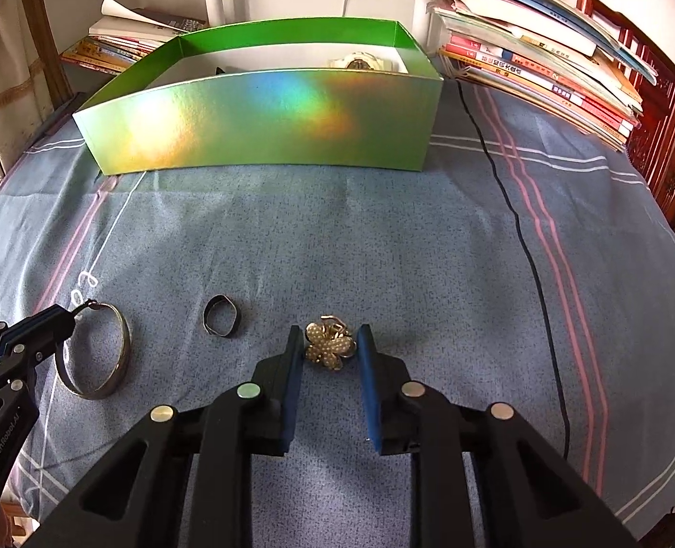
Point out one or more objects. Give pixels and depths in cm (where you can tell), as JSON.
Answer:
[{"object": "small dark ring", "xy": [223, 315]}, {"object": "holographic green box", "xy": [265, 125], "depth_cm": 16.5}, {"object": "gold flower brooch", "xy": [330, 348], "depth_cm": 12.0}, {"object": "black cable", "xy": [518, 228]}, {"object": "pale watch", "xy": [361, 63], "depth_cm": 23.4}, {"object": "bangle", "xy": [125, 350]}]

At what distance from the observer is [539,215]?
178 millimetres

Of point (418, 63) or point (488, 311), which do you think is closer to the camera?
point (488, 311)

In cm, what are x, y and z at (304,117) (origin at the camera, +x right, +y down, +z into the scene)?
(-2.0, -9.5, 16.0)

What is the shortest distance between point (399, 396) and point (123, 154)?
0.820 feet

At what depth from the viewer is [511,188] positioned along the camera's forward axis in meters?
0.192

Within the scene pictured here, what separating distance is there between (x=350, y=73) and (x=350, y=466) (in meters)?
0.190

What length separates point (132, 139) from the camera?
165 millimetres

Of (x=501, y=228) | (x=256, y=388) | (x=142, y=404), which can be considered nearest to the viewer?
(x=256, y=388)

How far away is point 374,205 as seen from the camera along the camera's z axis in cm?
17.7

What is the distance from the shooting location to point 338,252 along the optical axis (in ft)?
0.519

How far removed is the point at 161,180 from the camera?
0.191m

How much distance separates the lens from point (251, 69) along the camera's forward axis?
283mm

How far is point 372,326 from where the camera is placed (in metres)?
0.137

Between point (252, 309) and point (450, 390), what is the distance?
0.331ft

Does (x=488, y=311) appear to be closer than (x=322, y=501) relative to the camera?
No

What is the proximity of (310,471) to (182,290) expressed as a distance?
111 mm

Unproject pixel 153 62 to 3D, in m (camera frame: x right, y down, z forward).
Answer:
(-0.201, -0.228, 0.211)
